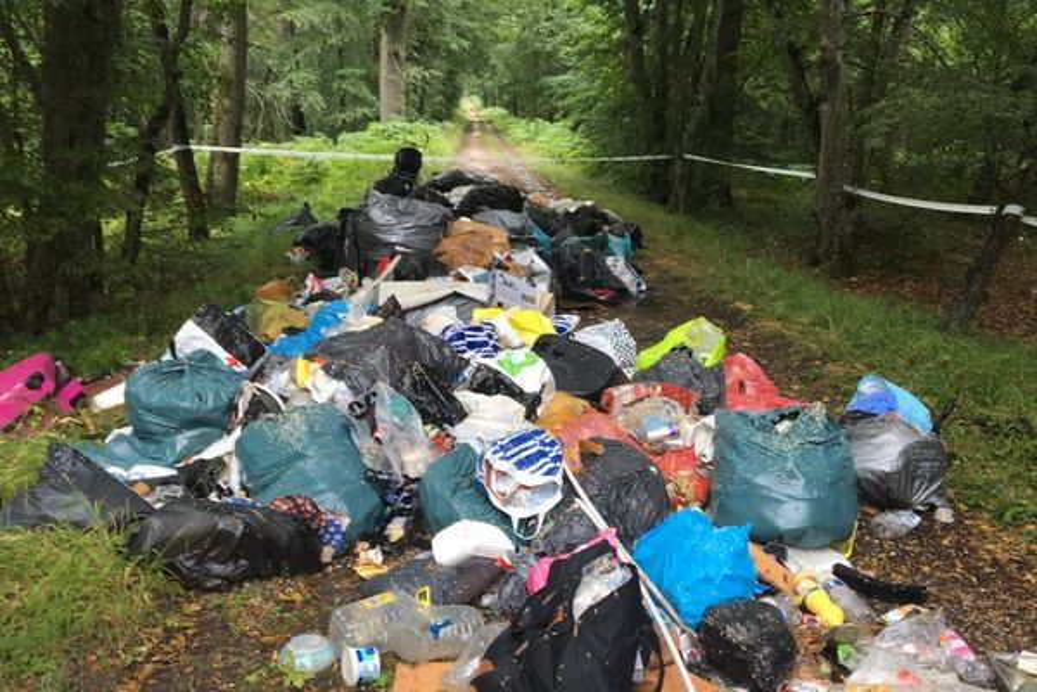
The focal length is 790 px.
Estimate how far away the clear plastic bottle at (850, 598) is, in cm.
310.5
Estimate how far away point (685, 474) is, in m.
3.86
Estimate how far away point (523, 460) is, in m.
3.40
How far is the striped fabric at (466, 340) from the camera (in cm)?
493.4
